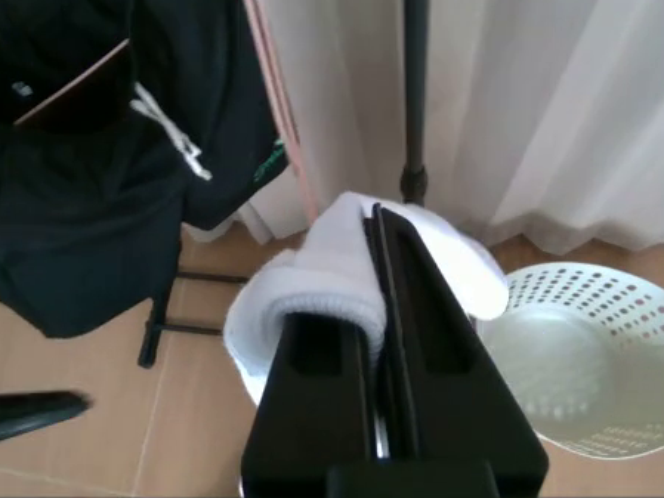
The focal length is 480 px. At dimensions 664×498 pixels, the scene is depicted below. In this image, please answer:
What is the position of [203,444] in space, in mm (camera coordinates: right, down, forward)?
(-345, 526, 1285)

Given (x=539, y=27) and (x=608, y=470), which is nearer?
(x=539, y=27)

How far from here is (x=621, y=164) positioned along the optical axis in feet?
3.036

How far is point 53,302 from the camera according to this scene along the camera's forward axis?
0.657 metres

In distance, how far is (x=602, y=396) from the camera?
1104mm

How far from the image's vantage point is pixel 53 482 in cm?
131.9

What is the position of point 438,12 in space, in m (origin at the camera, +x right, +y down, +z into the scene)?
(0.143, -0.317, 0.640)

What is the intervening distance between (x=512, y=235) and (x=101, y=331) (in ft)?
4.055

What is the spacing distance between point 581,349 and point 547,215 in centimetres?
34.3

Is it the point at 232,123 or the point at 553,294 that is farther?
the point at 553,294

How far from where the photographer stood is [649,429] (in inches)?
36.27

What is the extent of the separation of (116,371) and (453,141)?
1.143m

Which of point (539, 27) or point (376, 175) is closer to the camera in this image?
point (539, 27)

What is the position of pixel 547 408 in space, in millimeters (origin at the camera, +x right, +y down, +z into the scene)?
(510, 377, 1130)

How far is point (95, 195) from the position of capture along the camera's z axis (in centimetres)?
57.0

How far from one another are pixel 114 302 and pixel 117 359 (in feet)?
2.590

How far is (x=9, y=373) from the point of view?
1.459 meters

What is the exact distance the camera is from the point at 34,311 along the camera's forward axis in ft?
2.118

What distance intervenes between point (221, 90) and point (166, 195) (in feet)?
0.522

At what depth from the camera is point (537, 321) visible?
1223mm

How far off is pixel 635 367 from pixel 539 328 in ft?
0.740
